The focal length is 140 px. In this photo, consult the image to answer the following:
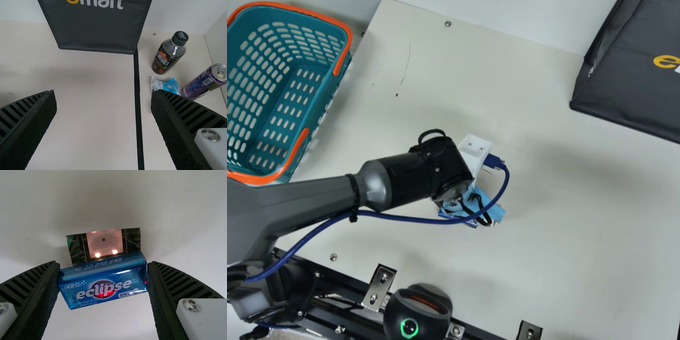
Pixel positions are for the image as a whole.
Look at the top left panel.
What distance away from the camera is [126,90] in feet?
1.545

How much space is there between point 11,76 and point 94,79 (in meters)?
0.275

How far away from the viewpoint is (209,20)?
1.791 ft

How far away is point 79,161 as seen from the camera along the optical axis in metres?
0.372

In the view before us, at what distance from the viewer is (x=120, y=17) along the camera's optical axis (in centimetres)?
39.8

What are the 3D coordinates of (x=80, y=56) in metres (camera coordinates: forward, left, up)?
(0.512, 0.123, 0.103)

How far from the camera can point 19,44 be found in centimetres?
51.4

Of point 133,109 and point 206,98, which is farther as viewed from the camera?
point 206,98

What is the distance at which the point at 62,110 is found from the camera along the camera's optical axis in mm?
425

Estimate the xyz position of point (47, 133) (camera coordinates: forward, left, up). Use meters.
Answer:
(0.395, 0.190, -0.140)

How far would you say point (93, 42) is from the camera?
1.615ft

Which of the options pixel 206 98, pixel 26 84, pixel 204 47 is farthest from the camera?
pixel 204 47

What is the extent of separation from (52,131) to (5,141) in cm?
37.4

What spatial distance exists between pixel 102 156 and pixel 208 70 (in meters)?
0.367

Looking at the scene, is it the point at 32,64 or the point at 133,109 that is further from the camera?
the point at 32,64

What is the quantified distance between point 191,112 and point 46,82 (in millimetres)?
465

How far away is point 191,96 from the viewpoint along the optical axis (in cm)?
45.0
